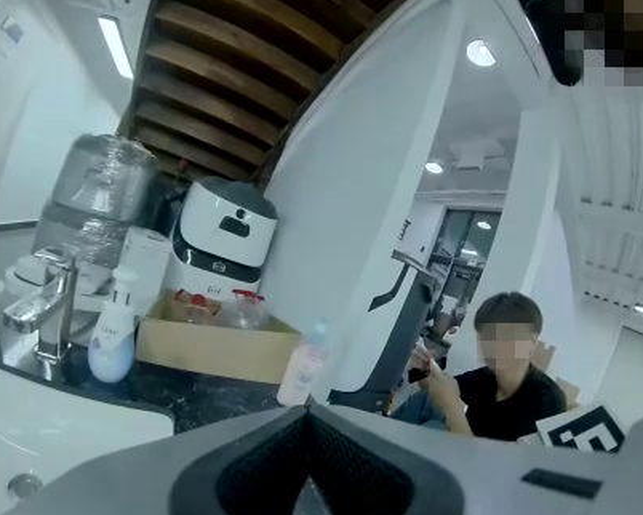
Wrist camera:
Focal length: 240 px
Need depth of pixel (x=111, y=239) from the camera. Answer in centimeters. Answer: 104.4
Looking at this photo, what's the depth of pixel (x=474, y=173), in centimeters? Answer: 507.5
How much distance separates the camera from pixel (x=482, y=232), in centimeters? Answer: 565.9
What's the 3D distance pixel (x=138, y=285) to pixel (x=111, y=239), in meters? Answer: 0.517
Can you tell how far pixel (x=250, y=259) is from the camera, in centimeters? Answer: 132.4
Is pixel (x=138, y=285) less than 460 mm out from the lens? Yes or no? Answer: no
